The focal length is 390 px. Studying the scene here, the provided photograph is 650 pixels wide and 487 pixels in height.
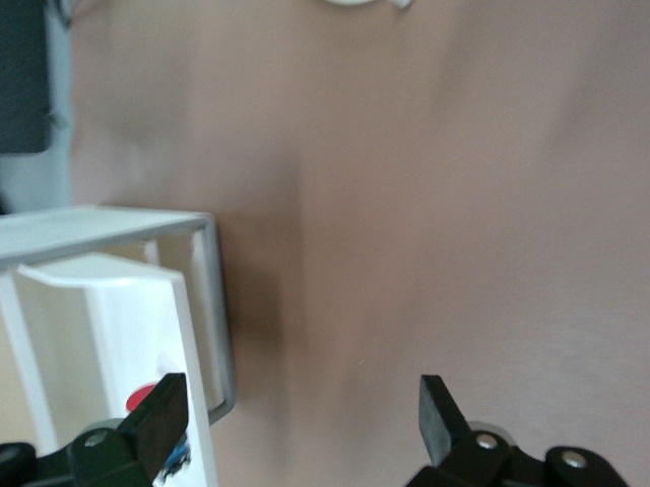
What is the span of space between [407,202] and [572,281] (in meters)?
0.14

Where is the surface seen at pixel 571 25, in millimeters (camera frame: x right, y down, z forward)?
(152, -139, 245)

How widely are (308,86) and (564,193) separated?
239 mm

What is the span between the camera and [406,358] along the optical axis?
369 millimetres

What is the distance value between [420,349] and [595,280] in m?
0.15

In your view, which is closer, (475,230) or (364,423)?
(475,230)

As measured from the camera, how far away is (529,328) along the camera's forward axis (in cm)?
29.7

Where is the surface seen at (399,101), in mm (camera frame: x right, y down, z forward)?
(59, -120, 322)

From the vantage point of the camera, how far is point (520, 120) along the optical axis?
0.27 m

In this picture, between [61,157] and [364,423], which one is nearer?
[364,423]

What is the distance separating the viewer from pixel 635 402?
26.5 centimetres

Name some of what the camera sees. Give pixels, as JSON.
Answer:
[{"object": "drawer", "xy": [133, 305]}]

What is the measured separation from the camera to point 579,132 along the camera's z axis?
253mm

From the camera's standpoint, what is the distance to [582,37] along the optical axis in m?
0.24

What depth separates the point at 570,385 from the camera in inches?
11.32

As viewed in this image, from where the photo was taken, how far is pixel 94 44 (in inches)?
23.22

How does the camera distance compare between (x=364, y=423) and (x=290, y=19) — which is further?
(x=364, y=423)

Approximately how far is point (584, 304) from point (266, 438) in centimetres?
43.2
